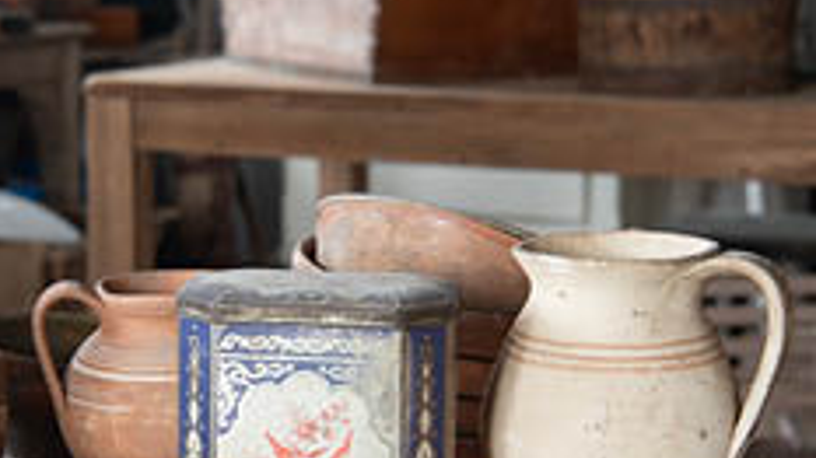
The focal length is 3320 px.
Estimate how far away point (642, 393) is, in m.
1.97
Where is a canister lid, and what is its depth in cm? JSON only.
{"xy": [320, 295], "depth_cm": 194.0}
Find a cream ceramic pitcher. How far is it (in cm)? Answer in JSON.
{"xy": [621, 407], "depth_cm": 197.2}
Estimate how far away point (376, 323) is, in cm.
192.1
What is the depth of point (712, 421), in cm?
199.1
